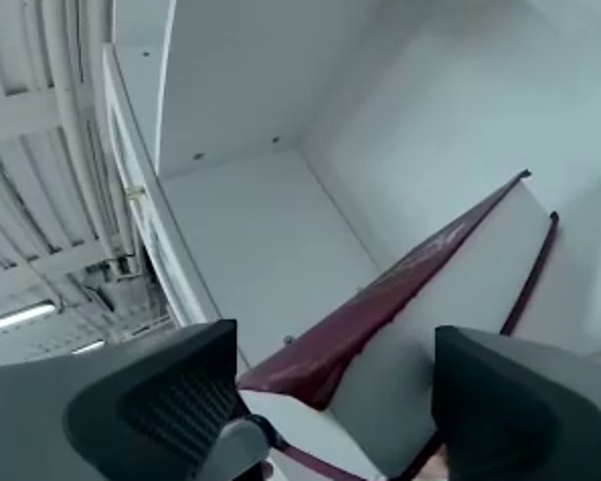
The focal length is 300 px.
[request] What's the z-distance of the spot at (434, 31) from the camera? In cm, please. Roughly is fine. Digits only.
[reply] 25
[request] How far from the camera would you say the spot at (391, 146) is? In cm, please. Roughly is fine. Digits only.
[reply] 36
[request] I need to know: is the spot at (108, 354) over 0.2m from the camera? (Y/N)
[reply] N
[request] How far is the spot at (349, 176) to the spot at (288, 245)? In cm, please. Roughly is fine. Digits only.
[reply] 14
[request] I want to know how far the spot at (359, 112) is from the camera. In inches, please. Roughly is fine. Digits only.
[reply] 15
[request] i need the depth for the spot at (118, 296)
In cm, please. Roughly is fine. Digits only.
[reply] 385
